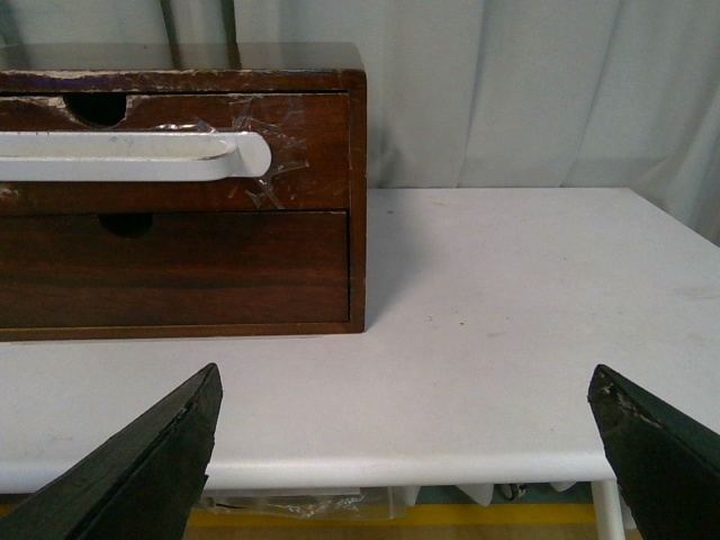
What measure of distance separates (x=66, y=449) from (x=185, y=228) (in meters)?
0.168

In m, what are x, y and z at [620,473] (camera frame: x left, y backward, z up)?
(-0.053, -0.090, -0.040)

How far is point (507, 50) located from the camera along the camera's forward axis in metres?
0.562

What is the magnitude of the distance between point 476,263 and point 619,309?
148 mm

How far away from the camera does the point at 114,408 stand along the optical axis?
1.064ft

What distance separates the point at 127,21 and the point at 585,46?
1.862 feet

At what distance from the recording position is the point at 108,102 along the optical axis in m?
0.293

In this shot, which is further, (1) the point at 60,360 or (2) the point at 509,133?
(2) the point at 509,133

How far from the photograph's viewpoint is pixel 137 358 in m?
0.369

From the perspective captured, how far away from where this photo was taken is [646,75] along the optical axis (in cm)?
58.3

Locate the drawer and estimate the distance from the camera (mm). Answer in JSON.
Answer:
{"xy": [314, 124], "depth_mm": 296}

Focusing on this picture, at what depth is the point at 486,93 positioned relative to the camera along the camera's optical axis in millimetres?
595

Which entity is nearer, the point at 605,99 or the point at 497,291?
the point at 497,291

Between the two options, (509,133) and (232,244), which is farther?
(509,133)

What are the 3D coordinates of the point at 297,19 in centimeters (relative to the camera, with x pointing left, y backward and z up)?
(7.6, -53.9, 31.0)

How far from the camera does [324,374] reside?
1.157 ft

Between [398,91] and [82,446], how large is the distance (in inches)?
20.65

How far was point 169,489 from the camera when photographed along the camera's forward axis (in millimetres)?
78
